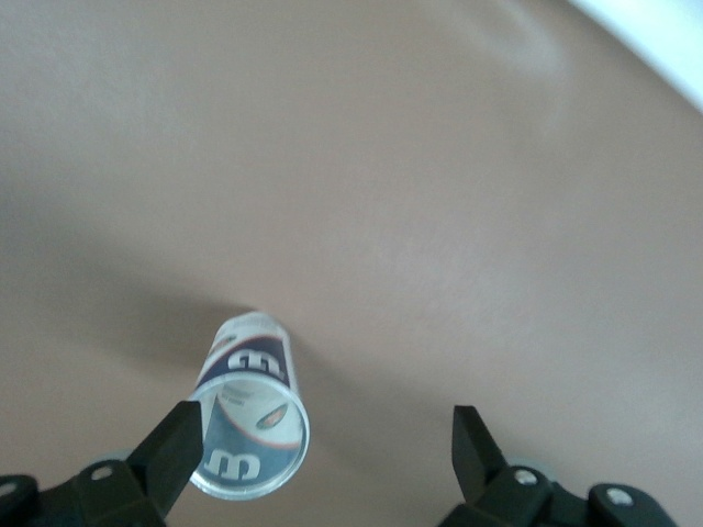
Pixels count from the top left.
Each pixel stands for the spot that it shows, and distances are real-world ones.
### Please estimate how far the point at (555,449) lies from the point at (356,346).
Somewhere around 29.2 centimetres.

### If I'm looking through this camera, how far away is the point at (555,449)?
Depth: 52.7 centimetres.

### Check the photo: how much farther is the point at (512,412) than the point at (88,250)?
The point at (512,412) is farther by 10.6 centimetres.

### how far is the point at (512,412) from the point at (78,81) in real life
About 57.6 centimetres apart.

